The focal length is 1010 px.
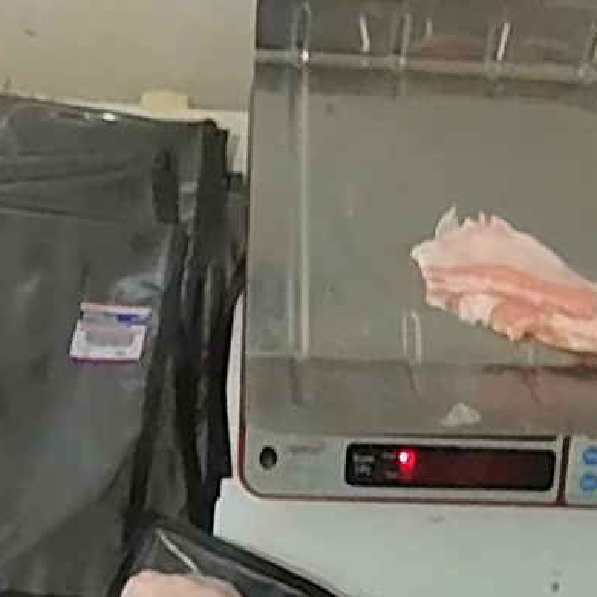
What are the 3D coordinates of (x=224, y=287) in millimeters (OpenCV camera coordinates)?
(-55, -8, 750)

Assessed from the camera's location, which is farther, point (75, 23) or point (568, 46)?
point (75, 23)

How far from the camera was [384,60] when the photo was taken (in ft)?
2.467

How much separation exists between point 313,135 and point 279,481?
0.245m

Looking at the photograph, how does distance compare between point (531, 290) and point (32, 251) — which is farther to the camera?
point (32, 251)

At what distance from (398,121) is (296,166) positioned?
0.099 meters

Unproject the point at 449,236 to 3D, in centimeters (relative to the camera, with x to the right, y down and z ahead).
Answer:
(9.9, -4.0, 67.1)

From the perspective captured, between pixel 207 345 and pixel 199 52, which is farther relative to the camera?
pixel 199 52

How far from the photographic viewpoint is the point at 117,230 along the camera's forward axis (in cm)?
77.8

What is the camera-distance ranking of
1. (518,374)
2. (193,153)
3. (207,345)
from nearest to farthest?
(518,374) → (207,345) → (193,153)

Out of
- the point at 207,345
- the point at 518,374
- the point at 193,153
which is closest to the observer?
the point at 518,374

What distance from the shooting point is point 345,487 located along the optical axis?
0.650 metres

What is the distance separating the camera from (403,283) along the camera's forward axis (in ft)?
2.151

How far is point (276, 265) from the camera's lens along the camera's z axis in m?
0.657

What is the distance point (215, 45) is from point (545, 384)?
1.431ft

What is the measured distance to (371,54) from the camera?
0.749 m

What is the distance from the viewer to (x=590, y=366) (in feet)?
2.081

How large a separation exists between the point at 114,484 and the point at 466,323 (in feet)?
0.830

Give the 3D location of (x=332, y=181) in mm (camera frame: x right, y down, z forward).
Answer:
(24, -80, 701)

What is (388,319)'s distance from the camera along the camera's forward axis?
2.090 ft

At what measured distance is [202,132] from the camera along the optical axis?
32.63 inches

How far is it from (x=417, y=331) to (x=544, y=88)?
0.807 ft

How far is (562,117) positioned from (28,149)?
416 millimetres
